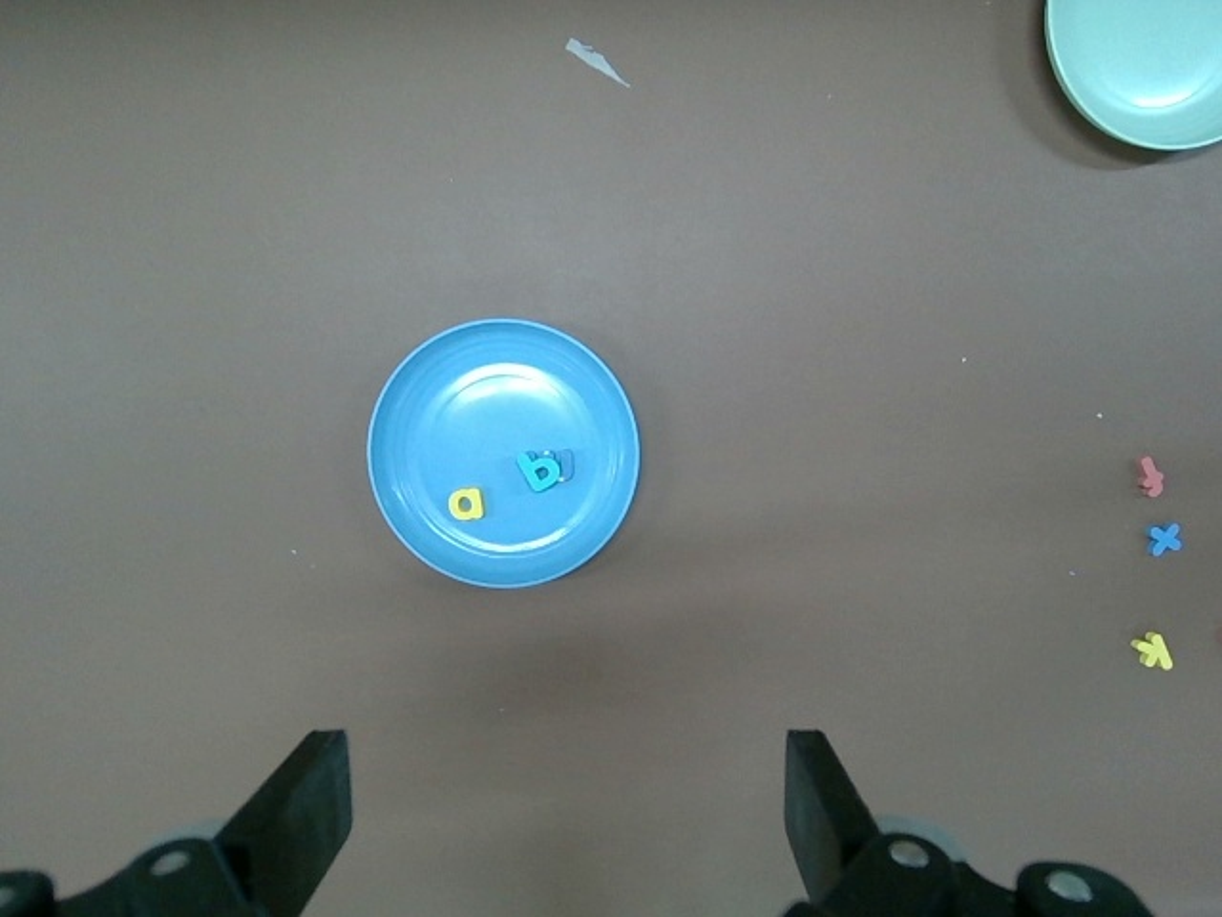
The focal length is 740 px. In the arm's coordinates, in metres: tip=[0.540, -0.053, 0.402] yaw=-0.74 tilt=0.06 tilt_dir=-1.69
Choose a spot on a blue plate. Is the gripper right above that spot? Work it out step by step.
Blue plate: at (503, 409)
Where the gripper would land: (585, 478)
Error right in the picture: about -0.060 m
Error up in the picture: about 0.052 m
Picture right, in the arm's axes = (cos(yaw), sin(yaw)) = (cos(-0.74), sin(-0.74)) = (0.738, -0.674)
Picture up, in the arm's axes = (-sin(yaw), cos(yaw)) = (0.674, 0.738)
Move = error right * picture right + error up * picture up = -0.060 * (0.738, -0.674) + 0.052 * (0.674, 0.738) = (-0.009, 0.079) m
Goal = tip + move = (0.540, -0.053) + (-0.009, 0.079) = (0.531, 0.026) m
Length of the move = sqrt((-0.009)^2 + 0.079^2) = 0.080 m
Lined up (within 0.02 m)? 0.080 >= 0.02, so no
